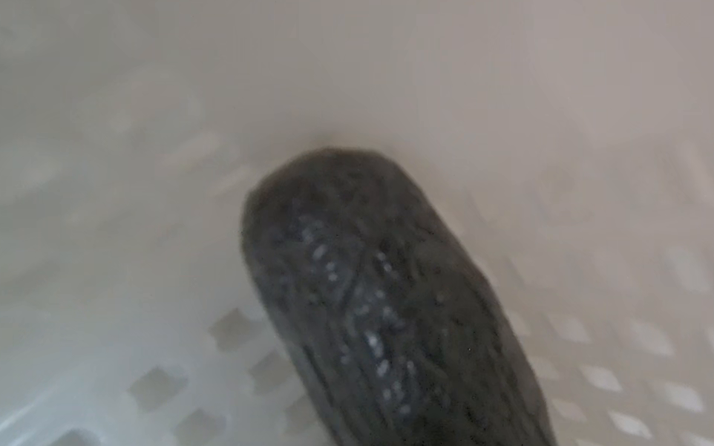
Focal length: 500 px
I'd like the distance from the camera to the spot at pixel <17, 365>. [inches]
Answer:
~3.5 inches
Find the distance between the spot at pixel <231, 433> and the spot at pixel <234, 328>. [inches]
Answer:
~0.7 inches
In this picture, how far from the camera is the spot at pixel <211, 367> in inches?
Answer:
~3.7 inches
